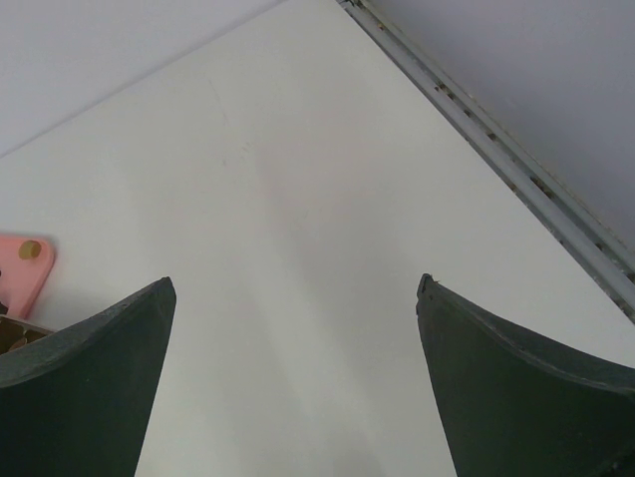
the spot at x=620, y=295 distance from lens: 38.3 cm
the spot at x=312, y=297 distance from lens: 41.4 cm
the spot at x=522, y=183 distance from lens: 44.8 cm
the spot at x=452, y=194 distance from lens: 43.3 cm
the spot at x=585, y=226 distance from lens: 42.4 cm
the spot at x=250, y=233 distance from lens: 46.9 cm
